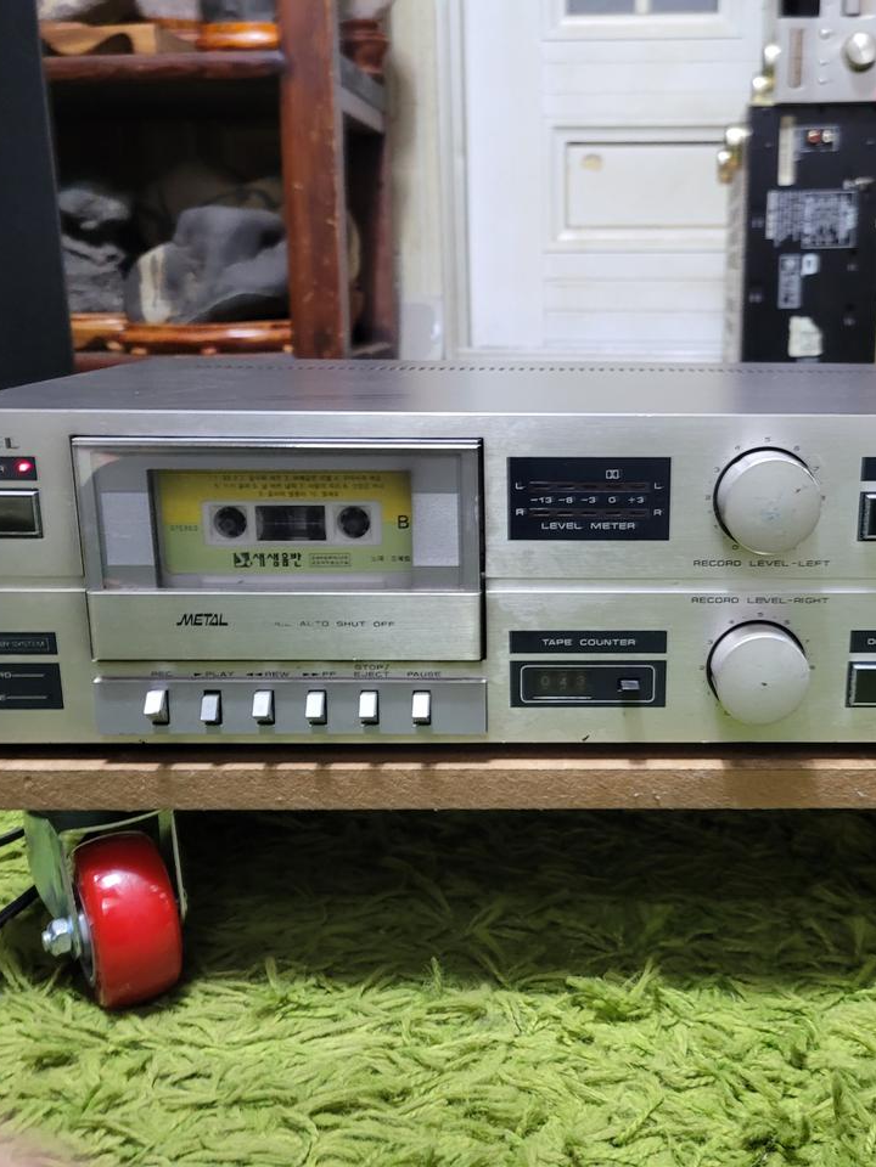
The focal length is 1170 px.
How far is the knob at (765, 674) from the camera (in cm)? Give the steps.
Edge pixels: (759, 622), (759, 726)
Real size: about 3.5 cm
Size in pixels = 726 - 622 = 104 px
Distance from the camera = focal length * real size / size in pixels = 1170 * 3.5 / 104 = 39.4 cm
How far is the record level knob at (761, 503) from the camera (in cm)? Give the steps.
Edge pixels: (768, 448), (768, 557)
Real size: about 3.6 cm
Size in pixels = 557 - 448 = 109 px
Distance from the camera = focal length * real size / size in pixels = 1170 * 3.6 / 109 = 38.6 cm
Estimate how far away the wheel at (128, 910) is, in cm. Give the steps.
Edge pixels: (119, 832), (142, 1003)
Real size: about 6.5 cm
Size in pixels = sqrt((142 - 119)^2 + (1003 - 832)^2) = 173 px
Distance from the camera = focal length * real size / size in pixels = 1170 * 6.5 / 173 = 44.0 cm
